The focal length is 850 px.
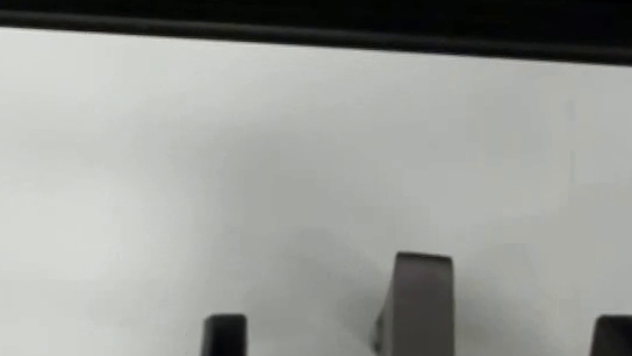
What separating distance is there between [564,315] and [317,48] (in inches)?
3.78

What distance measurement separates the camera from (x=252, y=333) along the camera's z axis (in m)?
0.20

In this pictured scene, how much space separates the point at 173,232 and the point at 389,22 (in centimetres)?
8.3

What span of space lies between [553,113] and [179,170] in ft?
0.32

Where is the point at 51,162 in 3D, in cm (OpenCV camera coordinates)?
(-6.8, -0.4, 21.7)

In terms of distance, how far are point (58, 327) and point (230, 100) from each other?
75 mm

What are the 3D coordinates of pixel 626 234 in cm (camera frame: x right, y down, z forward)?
(7.5, 1.4, 21.2)

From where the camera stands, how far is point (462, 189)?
0.714ft

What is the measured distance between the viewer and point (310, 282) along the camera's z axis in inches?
8.00

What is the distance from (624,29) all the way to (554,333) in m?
0.09

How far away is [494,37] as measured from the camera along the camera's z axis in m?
0.24

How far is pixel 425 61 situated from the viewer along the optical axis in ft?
0.78

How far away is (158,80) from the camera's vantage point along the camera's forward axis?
9.09 inches

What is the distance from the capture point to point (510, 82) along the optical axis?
0.23m

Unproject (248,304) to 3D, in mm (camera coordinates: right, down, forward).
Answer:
(-16, 30, 200)

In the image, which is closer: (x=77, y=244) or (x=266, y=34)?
(x=77, y=244)

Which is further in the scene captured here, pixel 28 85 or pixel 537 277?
pixel 28 85

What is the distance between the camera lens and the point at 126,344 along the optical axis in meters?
0.19

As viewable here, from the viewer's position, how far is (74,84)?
230 millimetres

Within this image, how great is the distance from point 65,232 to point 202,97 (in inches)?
2.03
